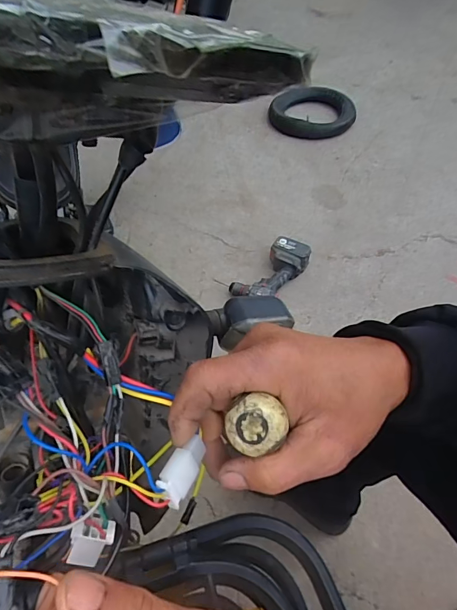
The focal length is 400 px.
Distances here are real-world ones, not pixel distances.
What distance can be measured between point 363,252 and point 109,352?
114.5 centimetres

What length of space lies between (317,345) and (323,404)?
3.2cm

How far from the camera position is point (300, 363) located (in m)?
0.212

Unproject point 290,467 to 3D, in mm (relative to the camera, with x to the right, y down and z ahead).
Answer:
(32, 84, 207)

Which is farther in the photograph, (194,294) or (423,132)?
(423,132)

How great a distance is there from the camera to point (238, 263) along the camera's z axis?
1.221 m

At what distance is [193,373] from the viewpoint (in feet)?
0.687

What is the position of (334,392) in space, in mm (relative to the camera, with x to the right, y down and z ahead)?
(56, 46, 213)

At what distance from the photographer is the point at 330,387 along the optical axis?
0.213m

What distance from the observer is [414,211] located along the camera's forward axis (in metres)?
1.345

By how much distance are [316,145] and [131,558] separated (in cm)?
161.7

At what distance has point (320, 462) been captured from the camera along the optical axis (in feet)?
0.680

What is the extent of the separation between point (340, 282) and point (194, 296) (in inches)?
16.76

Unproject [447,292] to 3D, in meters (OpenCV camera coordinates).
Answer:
(0.629, -0.037, 1.171)

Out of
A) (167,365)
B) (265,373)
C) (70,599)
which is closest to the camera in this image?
(70,599)

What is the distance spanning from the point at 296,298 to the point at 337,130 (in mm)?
894

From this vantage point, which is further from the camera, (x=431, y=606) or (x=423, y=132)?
(x=423, y=132)

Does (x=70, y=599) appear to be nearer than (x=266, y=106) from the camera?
Yes

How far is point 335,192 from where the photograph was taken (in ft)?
4.666

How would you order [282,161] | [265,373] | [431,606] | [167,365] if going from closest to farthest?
[265,373] → [167,365] → [431,606] → [282,161]

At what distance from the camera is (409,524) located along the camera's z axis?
786 millimetres

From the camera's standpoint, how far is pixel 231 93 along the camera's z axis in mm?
2489

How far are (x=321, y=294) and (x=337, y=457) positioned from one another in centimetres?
96.0
